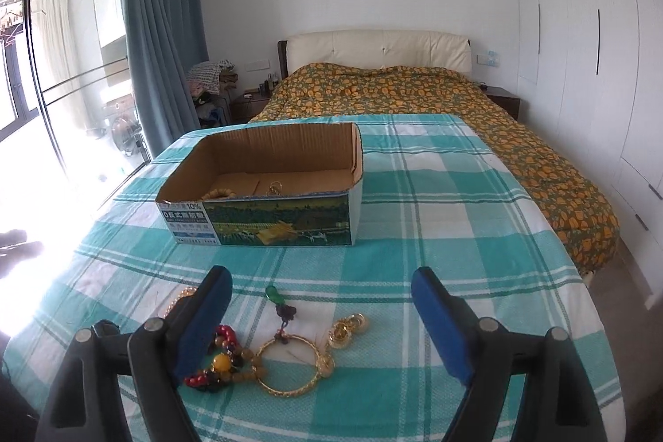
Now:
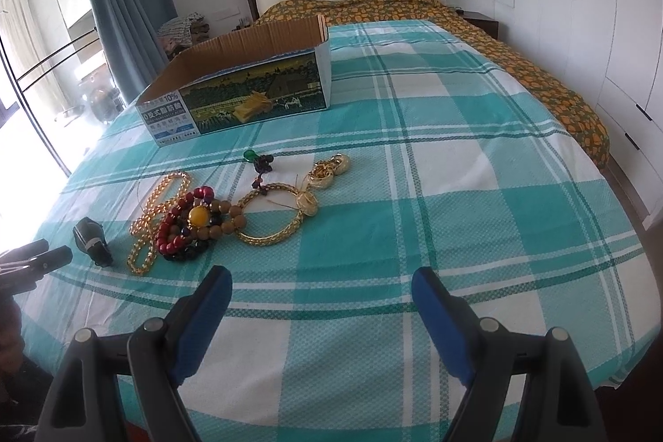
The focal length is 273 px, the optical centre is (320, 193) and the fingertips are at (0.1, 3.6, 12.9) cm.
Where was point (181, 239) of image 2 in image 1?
[204, 378]
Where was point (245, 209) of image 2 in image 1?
[265, 355]
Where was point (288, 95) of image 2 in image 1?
[315, 230]
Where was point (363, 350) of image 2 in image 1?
out of view
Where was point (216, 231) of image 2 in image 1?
[238, 377]
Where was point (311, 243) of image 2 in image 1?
[325, 401]
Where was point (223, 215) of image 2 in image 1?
[245, 362]
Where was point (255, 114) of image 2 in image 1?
[279, 240]
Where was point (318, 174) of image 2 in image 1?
[338, 335]
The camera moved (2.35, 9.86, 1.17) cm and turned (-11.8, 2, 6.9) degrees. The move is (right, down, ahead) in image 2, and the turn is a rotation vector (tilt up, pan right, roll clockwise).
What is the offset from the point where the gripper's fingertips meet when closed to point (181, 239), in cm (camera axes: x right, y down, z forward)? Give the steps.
Same point in image 1: (204, 378)
Lens distortion: too large to triangulate
Estimated depth ≈ 20.4 cm
Right of the camera ≈ -11.6 cm
Down from the camera ≈ 3.8 cm
From the fingertips = (right, down, depth) − fingertips = (-11.6, 3.8, 20.4) − (0.1, 3.6, 12.9) = (-11.7, 0.2, 7.5) cm
Between the fingers? no
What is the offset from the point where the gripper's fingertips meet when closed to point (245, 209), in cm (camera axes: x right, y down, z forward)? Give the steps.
Same point in image 1: (265, 355)
Lens distortion: too large to triangulate
Estimated depth ≈ 24.3 cm
Right of the camera = (x − centre x) × depth / focal length = (245 − 320) × 24.3 / 273 = -6.7 cm
Down from the camera = (y − centre y) × depth / focal length = (209 − 193) × 24.3 / 273 = 1.4 cm
From the fingertips = (right, down, depth) − fingertips = (-6.7, 1.4, 24.3) − (0.1, 3.6, 12.9) = (-6.8, -2.2, 11.4) cm
Between the fingers? no
